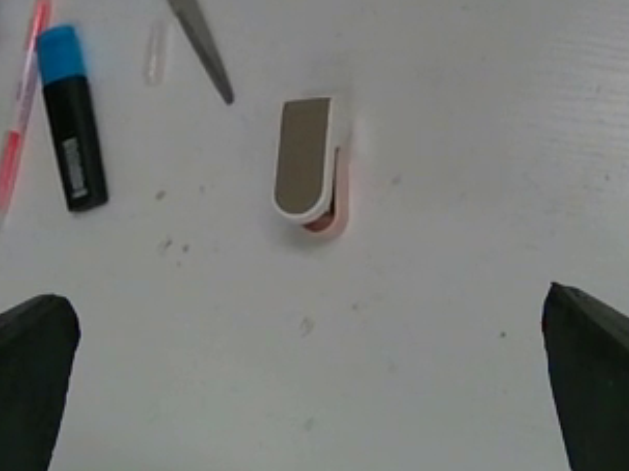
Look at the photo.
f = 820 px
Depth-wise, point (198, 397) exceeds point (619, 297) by 6.2 centimeters.
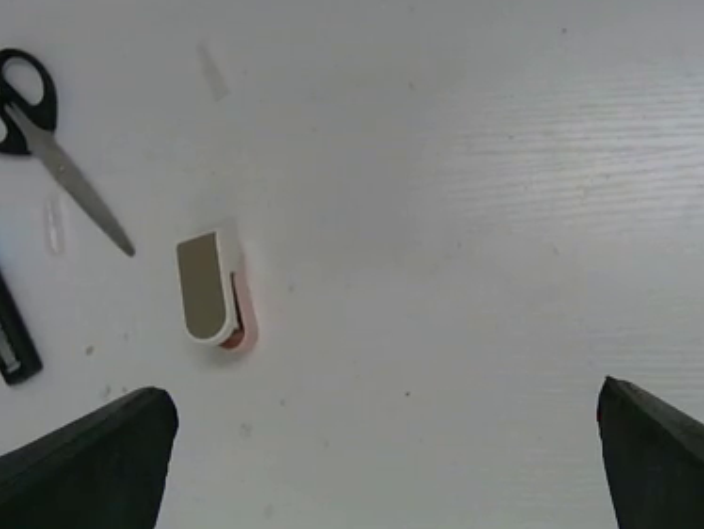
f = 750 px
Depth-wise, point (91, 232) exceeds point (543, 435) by 8.4 centimeters.
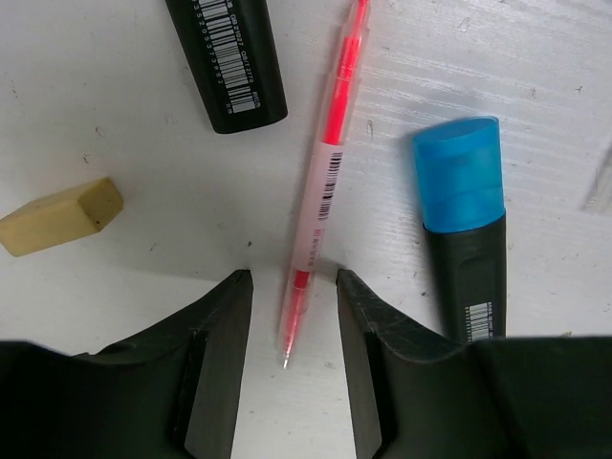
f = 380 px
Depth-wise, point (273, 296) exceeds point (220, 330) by 6.0 centimeters.
